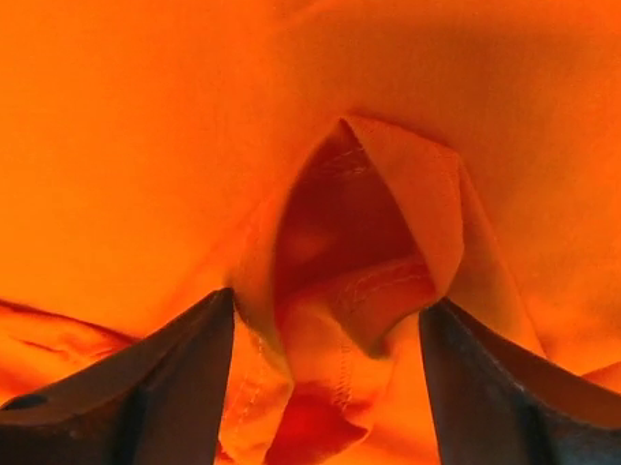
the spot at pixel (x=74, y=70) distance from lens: 11.9 centimetres
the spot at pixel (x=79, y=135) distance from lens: 13.2 centimetres
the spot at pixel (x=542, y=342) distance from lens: 15.1 centimetres
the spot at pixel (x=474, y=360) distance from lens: 9.3 centimetres
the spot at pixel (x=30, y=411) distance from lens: 6.8 centimetres
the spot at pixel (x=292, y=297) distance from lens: 14.1 centimetres
